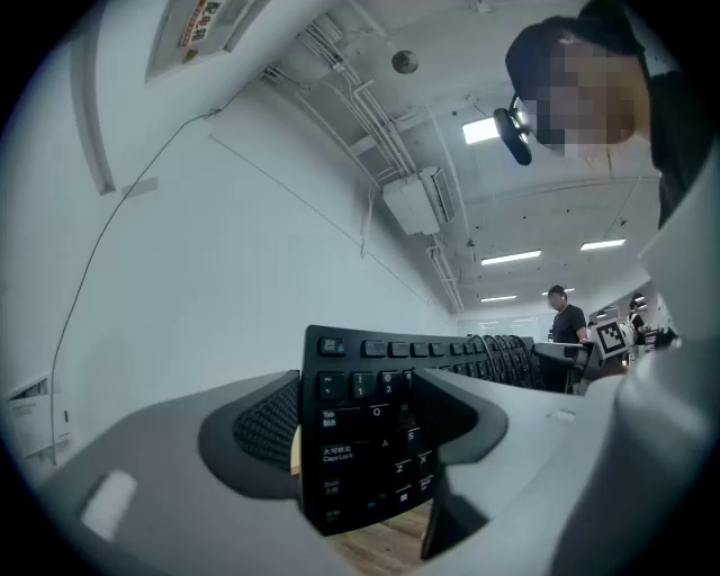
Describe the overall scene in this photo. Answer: A fisheye view shows a pair of gripper jaws around a dark object in a large white room with ceiling lights, pipes and an air-conditioning unit. A person in a dark cap with a blurred face leans in at the upper right. Another person in dark clothes stands farther back, near some equipment.
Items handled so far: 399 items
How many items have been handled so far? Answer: So far, 399 items have been handled.
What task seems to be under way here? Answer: Gripping and handling a keyboard
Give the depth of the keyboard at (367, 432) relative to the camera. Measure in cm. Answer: 7.4 centimetres.
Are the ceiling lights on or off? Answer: The ceiling lights are on.
